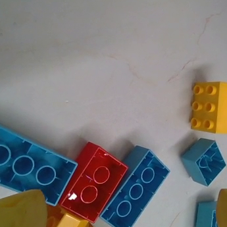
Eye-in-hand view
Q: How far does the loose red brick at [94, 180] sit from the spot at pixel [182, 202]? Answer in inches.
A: 4.6 in
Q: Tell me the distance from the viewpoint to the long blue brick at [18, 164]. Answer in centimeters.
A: 16.6 cm
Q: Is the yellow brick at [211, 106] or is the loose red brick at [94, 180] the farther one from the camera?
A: The yellow brick
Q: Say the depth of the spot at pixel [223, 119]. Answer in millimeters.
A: 234 mm
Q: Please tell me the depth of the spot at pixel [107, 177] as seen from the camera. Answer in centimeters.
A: 19.2 cm
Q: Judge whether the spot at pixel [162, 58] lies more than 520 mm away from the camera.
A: No
